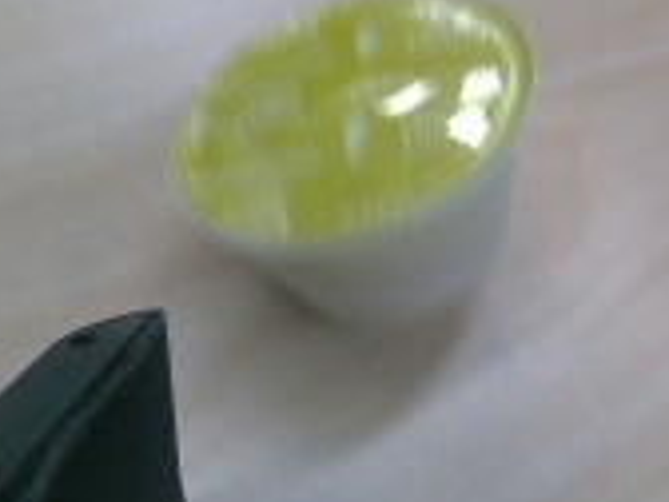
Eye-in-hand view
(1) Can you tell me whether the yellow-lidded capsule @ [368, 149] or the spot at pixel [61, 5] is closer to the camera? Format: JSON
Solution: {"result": "yellow-lidded capsule @ [368, 149]"}
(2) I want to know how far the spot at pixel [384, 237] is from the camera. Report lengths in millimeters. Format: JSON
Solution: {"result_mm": 112}
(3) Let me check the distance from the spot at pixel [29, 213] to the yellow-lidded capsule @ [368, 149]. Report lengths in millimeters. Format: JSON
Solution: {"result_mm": 68}
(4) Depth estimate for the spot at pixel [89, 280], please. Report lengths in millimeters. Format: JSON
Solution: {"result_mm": 147}
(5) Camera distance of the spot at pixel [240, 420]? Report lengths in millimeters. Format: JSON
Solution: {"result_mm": 136}
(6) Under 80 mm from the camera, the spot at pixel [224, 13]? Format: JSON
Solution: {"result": false}
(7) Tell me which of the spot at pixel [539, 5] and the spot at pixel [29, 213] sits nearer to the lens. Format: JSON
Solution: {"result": "spot at pixel [29, 213]"}
